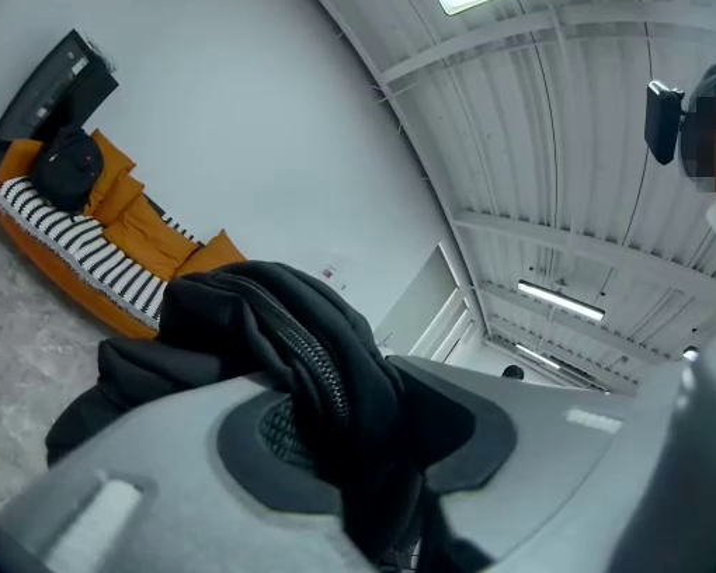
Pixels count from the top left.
depth at the point at column 233, row 238: 45.5 cm
range to the point at column 215, row 129: 33.5 cm
Euclidean the point at column 215, row 129–the point at column 282, row 239: 30.0 cm
the point at column 301, row 232 distance to camera: 51.2 cm
